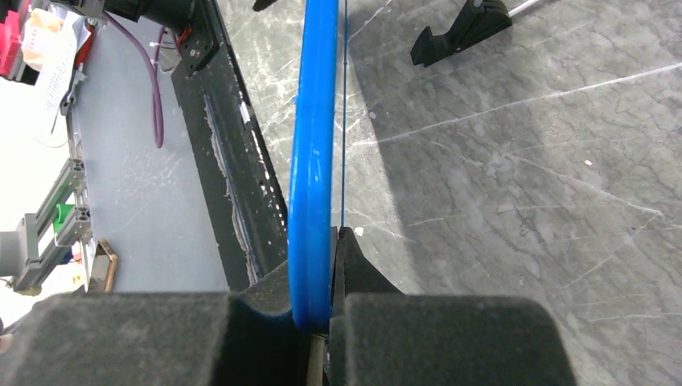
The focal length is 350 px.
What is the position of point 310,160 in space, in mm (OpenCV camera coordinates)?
(-7, -6, 64)

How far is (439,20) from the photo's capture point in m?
0.288

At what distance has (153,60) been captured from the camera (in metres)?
0.589

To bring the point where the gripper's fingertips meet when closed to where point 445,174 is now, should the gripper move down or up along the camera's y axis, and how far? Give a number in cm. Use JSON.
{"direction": "up", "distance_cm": 3.2}

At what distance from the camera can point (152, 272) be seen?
1.761 ft

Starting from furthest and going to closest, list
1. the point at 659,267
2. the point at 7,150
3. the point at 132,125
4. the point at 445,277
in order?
the point at 7,150 > the point at 132,125 > the point at 445,277 > the point at 659,267

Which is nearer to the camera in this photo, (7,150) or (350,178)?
(350,178)

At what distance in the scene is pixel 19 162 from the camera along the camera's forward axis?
1015mm

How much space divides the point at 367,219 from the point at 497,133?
5.10 inches

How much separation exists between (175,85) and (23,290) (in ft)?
2.531

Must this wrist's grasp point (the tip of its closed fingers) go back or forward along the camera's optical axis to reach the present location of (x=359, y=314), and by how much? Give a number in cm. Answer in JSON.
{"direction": "back", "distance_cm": 11.7}

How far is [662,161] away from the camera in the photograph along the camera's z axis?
200 mm

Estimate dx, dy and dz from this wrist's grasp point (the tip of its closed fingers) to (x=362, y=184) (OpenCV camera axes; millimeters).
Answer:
(19, -25, 172)

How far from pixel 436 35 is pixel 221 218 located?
0.321 meters

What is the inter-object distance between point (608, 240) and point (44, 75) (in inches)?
48.49

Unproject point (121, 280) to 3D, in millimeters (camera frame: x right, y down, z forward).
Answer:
(-392, 154, 601)

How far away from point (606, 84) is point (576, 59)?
0.084ft

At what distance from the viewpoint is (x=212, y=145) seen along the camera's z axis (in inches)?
18.09

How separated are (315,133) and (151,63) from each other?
640 mm

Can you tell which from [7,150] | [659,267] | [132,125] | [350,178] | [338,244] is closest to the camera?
[338,244]

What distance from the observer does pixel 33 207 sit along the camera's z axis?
3.231 feet

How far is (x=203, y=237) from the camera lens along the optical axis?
0.460 m

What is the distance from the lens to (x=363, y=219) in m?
0.317

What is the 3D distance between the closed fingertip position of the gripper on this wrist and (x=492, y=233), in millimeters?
151

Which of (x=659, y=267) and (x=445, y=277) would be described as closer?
(x=659, y=267)

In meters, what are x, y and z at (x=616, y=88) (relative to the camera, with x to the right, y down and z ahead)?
(0.167, -0.064, 0.215)

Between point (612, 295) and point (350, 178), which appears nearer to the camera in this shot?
point (612, 295)
